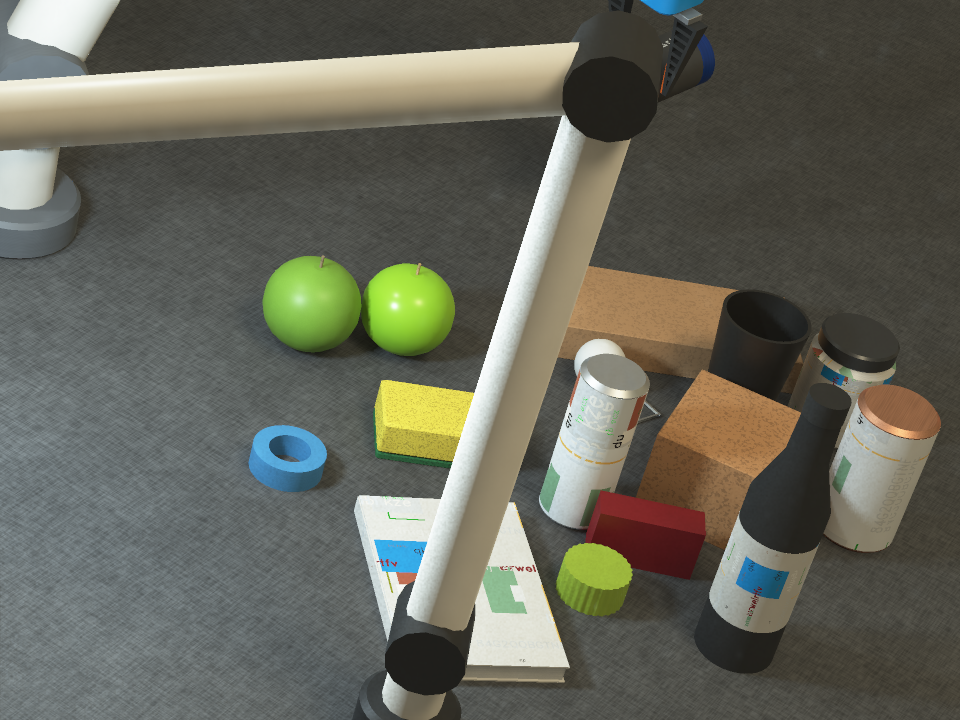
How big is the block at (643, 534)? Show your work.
True span: about 8.5 cm
Edge pixels: (590, 523), (701, 547)
Span in the image = sqrt((701 - 590)^2 + (547 - 523)^2) = 114 px
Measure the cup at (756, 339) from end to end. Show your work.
True span: about 6.7 cm
Edge pixels: (719, 323), (797, 357)
Span in the image = sqrt((797 - 719)^2 + (357 - 323)^2) = 85 px
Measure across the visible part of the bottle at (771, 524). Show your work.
True span: about 5.9 cm
Edge pixels: (740, 512), (819, 543)
Span in the image = sqrt((819 - 740)^2 + (543 - 512)^2) = 85 px
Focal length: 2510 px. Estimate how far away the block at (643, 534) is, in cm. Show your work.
Depth = focal length * true span / span in the image = 2510 * 8.5 / 114 = 187.1 cm
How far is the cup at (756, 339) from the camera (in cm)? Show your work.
Depth = focal length * true span / span in the image = 2510 * 6.7 / 85 = 197.8 cm
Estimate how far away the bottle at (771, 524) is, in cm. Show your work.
Depth = focal length * true span / span in the image = 2510 * 5.9 / 85 = 174.2 cm
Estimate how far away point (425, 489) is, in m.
1.902
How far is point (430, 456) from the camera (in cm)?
192.1
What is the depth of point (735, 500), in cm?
190.1
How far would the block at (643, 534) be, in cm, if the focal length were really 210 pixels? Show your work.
Depth = focal length * true span / span in the image = 210 * 8.5 / 114 = 15.7 cm
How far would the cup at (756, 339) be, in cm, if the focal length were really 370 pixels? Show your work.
Depth = focal length * true span / span in the image = 370 * 6.7 / 85 = 29.2 cm
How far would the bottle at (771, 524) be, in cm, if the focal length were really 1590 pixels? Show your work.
Depth = focal length * true span / span in the image = 1590 * 5.9 / 85 = 110.4 cm
